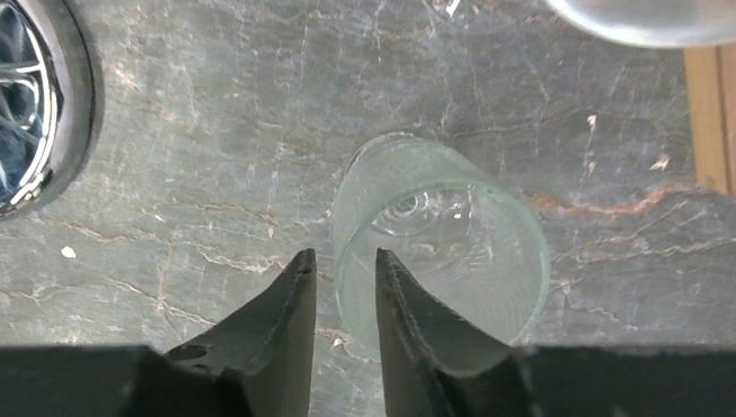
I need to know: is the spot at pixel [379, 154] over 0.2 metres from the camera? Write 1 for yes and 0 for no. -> 1
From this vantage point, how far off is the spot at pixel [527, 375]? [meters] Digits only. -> 0.033
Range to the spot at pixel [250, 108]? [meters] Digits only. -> 0.240
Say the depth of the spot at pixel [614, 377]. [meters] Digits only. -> 0.033
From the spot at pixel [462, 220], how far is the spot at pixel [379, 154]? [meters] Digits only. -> 0.054
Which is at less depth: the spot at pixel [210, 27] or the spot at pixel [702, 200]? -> spot at pixel [210, 27]
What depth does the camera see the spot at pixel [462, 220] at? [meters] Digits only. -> 0.250
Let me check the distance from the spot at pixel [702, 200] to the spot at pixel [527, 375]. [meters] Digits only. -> 0.299
